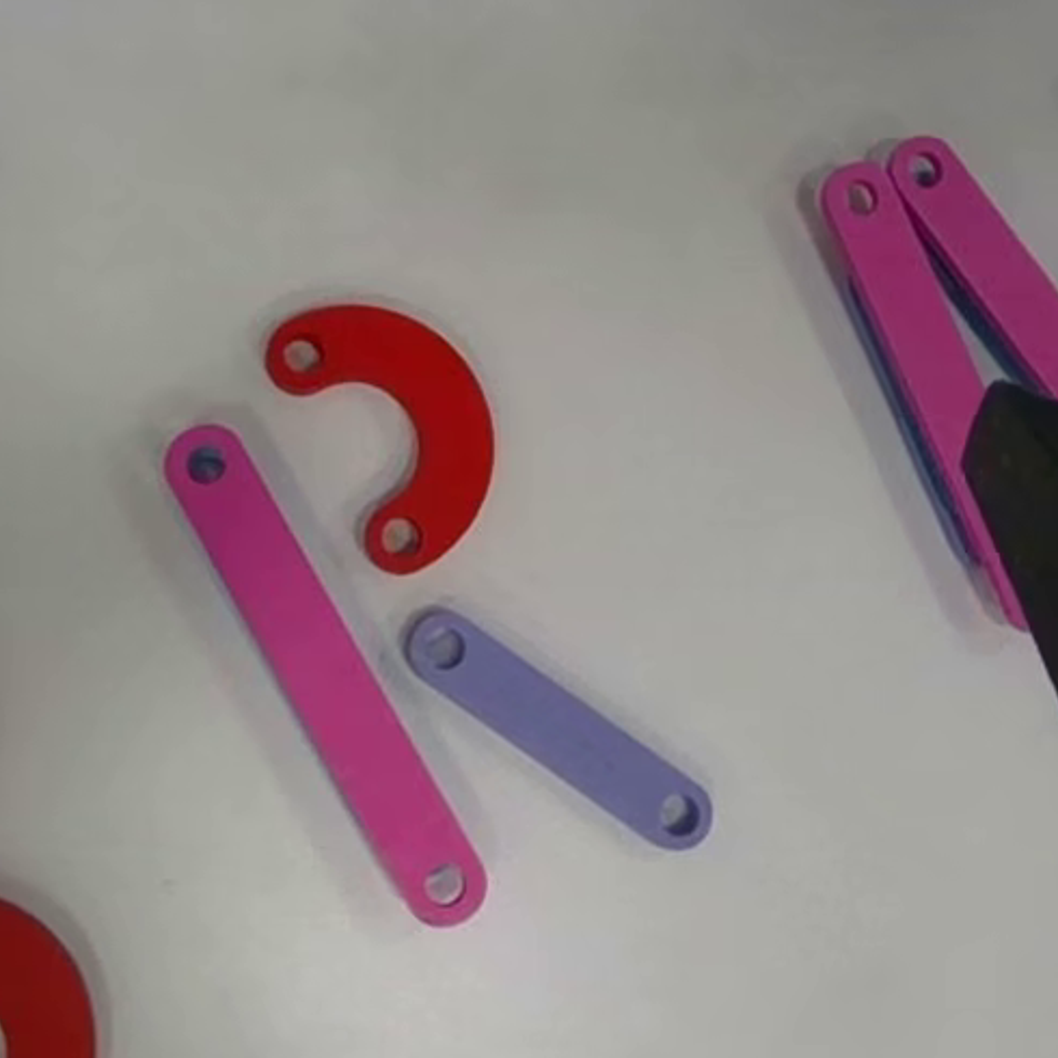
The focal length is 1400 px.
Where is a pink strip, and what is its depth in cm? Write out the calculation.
Pixel: (376, 767)
Edge pixels: (186, 433), (462, 919)
Span in the image = √((462 - 186)² + (919 - 433)²) = 559 px
Real span ≈ 13.2 cm
Distance from the camera = focal length · real span / span in the image = 1400 · 13.2 / 559 = 33.1 cm
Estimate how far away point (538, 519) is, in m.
0.351
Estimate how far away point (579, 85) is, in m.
0.367
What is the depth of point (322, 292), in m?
0.352
